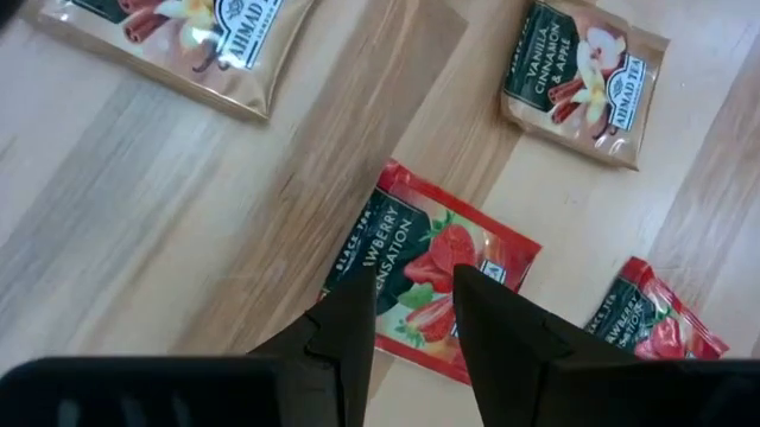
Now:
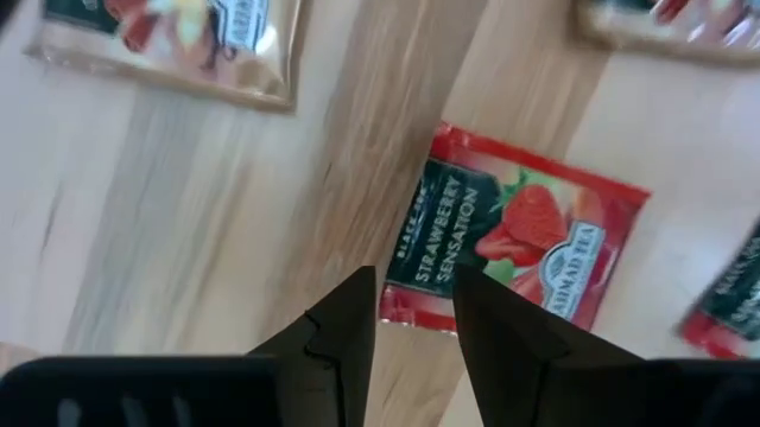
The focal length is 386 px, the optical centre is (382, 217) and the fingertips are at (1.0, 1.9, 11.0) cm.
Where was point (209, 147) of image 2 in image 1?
[180, 140]
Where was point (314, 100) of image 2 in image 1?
[286, 121]
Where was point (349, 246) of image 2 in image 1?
[294, 252]
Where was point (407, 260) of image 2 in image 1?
[344, 272]
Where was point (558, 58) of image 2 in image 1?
[485, 129]
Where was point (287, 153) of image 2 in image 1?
[254, 160]
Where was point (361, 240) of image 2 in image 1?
[306, 248]
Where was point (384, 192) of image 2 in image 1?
[333, 210]
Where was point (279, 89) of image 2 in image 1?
[259, 104]
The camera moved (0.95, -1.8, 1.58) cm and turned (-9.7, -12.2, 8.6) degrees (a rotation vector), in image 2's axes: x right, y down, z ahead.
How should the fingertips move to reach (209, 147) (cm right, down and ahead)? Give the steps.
Match in image 1: (180, 140)
Lens distortion: small
Corrected for the turn = (180, 140) rotated by (9.7, 12.2, -8.6) degrees = (256, 103)
Shift in x = 256 − 209 = 47 px
Pixels from centre = 256 − 382 = -126 px
Depth = (focal length × move right − pixels from centre × move ahead) / shift = (386 × 0.95 − (-126) × 1.58) / 47 = (366.7 − (-199.08)) / 47 = 565.78 / 47 = 12.0 cm
Right of the camera = (x − centre x) × depth / focal length = (209 − 382) × 12.0 / 386 = -5.4 cm
Down from the camera = (y − centre y) × depth / focal length = (147 − 217) × 12.0 / 386 = -2.2 cm
From the fingertips = (right, down, depth) − fingertips = (-5.4, -2.2, 12.0) − (1.0, 1.9, 11.0) = (-6.4, -4.1, 1.0) cm
Would closing now pinch that exact spot? no
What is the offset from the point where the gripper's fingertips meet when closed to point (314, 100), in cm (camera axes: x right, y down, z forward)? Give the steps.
Match in image 1: (286, 121)
Lens distortion: small
Corrected for the turn = (286, 121) rotated by (9.7, 12.2, -8.6) degrees = (349, 63)
Shift in y = 63 − 100 = -37 px
Pixels from centre = 63 − 217 = -154 px
Depth = (focal length × move down − pixels from centre × move ahead) / shift = (386 × (-1.8) − (-154) × 1.58) / (-37) = (-694.8 − (-243.32)) / (-37) = -451.48 / (-37) = 12.2 cm
Right of the camera = (x − centre x) × depth / focal length = (314 − 382) × 12.2 / 386 = -2.1 cm
Down from the camera = (y − centre y) × depth / focal length = (100 − 217) × 12.2 / 386 = -3.7 cm
From the fingertips = (right, down, depth) − fingertips = (-2.1, -3.7, 12.2) − (1.0, 1.9, 11.0) = (-3.1, -5.6, 1.2) cm
Would closing now pinch that exact spot? no
